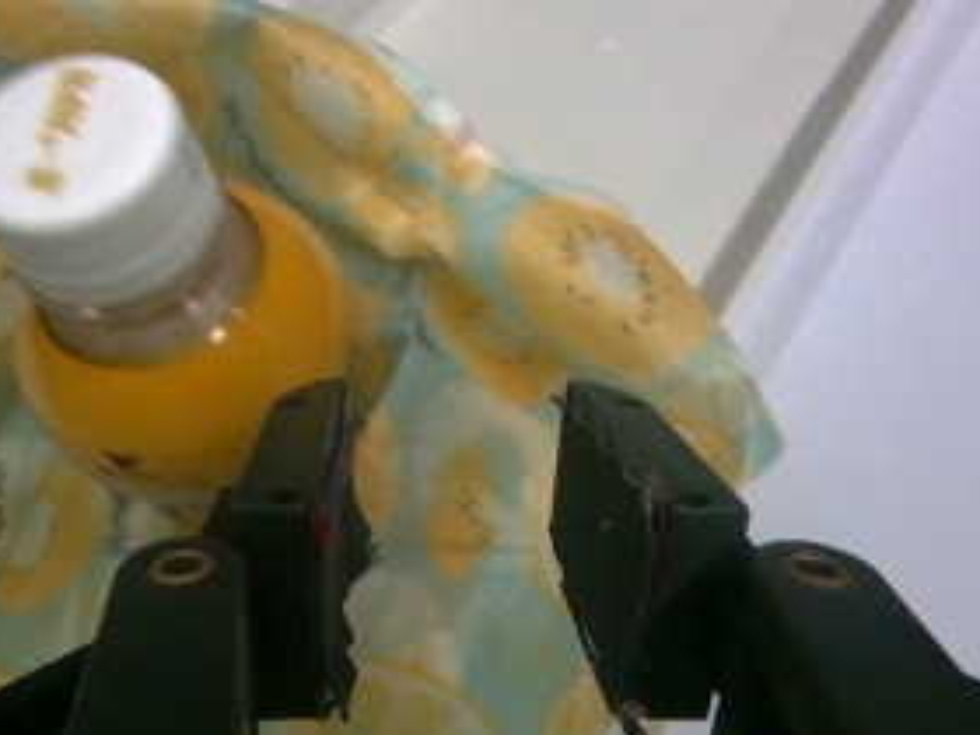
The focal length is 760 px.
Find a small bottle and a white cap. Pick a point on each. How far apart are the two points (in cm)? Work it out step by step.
Small bottle: pixel (180, 323), depth ≈ 11.1 cm
White cap: pixel (89, 183), depth ≈ 9.2 cm
Gap in the image plane ≈ 1.6 cm
Depth gap = 11.1 − 9.2 = 1.9 cm
Distance = √(gap in the image plane² + depth gap²) = √(1.6² + 1.9²) = 2.5 cm
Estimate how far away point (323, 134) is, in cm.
17.7
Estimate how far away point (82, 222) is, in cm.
9.2
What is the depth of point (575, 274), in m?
0.168
